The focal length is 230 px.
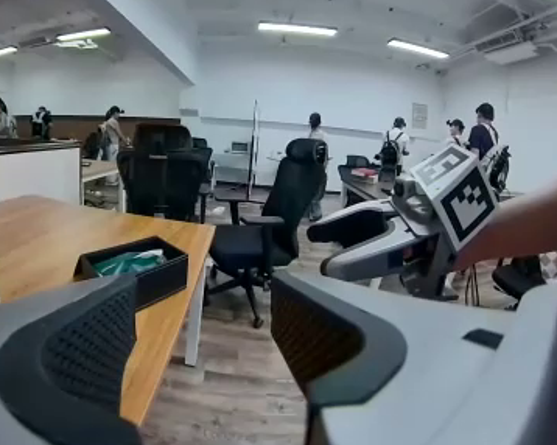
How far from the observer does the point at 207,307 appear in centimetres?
157.7

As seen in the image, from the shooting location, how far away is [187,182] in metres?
1.26

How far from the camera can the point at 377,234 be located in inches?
12.18

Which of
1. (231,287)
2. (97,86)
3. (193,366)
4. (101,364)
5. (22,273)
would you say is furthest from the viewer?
(97,86)

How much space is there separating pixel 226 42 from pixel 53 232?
16.028 ft

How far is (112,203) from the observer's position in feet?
9.46

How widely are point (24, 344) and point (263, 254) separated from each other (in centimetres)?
136.8

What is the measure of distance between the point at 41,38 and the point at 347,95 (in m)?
6.51

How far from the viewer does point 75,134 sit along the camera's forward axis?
360.5 cm

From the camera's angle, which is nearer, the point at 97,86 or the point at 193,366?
the point at 193,366

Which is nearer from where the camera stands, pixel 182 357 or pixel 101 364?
pixel 101 364

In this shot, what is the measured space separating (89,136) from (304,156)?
4419mm

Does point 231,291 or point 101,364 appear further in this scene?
point 231,291

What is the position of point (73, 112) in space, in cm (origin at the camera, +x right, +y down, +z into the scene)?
(-449.4, -226.6, 348.9)

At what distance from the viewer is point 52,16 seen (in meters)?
1.86

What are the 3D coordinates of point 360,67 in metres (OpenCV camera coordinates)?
(1.937, -3.105, 4.386)

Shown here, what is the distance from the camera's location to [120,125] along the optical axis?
3772 millimetres

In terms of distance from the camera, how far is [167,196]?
127.7 centimetres

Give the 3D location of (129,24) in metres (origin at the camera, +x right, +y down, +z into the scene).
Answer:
(-1.291, -1.816, 1.345)

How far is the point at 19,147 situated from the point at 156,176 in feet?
2.53

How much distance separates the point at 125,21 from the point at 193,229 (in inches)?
82.57

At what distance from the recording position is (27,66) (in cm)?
270.3

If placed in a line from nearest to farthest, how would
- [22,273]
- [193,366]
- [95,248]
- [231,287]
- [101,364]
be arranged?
[101,364] → [22,273] → [95,248] → [193,366] → [231,287]
